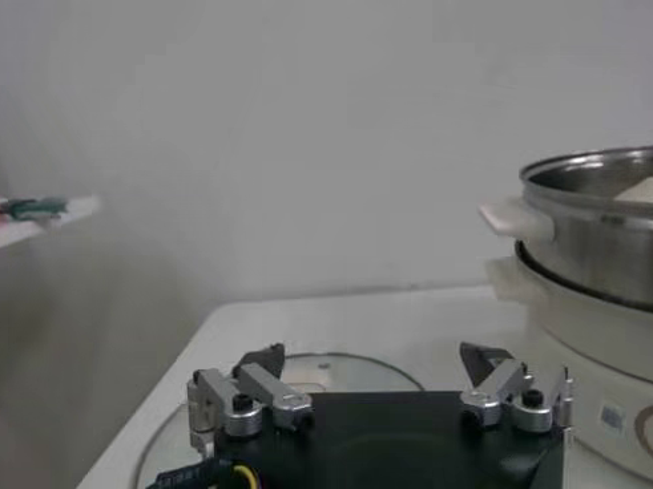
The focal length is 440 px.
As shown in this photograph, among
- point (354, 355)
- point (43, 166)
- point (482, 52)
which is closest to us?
point (354, 355)

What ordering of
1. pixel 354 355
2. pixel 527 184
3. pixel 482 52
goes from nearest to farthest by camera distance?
pixel 527 184 < pixel 354 355 < pixel 482 52

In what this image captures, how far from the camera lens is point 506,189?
0.646m

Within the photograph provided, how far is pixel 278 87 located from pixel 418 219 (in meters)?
0.286

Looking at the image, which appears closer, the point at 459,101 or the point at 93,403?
the point at 459,101

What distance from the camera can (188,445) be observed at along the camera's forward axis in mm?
415

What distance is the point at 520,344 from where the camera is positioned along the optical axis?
0.512 m

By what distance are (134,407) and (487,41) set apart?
0.868 m

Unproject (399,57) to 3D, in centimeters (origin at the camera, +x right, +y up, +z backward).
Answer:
(10.3, 26.0, -60.5)

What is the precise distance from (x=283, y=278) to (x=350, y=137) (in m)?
0.252

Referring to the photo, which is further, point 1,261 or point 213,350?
point 1,261

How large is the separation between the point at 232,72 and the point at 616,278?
1.817ft

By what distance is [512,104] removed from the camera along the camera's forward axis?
0.608 meters

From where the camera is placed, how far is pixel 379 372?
486 mm

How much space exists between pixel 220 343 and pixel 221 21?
1.458 feet

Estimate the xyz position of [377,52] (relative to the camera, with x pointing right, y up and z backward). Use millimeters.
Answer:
(71, 267, -606)

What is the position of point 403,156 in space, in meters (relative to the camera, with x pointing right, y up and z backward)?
(0.116, 0.131, -0.647)

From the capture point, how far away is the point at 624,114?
59.7cm

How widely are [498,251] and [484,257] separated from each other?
2.2cm

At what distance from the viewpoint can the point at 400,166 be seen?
0.652 metres

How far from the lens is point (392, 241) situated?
27.15 inches

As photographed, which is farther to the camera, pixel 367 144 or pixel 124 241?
pixel 124 241

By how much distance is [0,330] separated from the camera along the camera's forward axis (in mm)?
817
